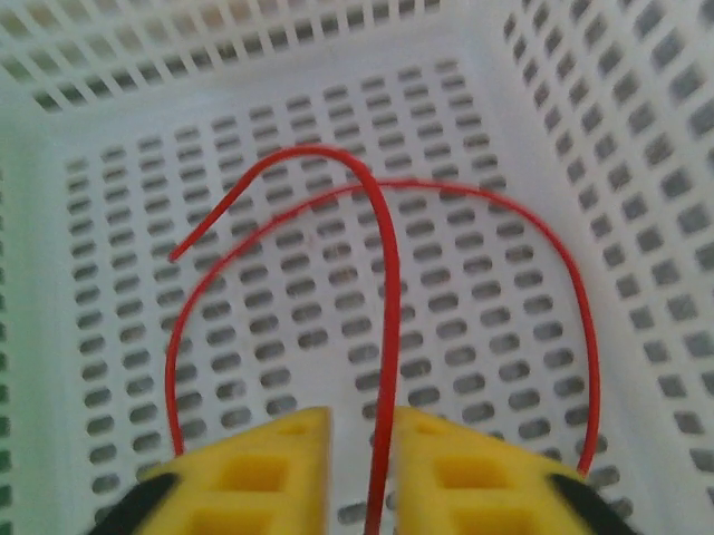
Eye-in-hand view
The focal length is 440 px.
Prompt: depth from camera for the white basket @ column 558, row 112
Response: 15 cm

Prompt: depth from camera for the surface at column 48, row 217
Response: 17 cm

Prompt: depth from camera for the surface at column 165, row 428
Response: 15 cm

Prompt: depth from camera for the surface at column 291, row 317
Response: 15 cm

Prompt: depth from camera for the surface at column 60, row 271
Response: 16 cm

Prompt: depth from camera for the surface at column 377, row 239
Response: 16 cm

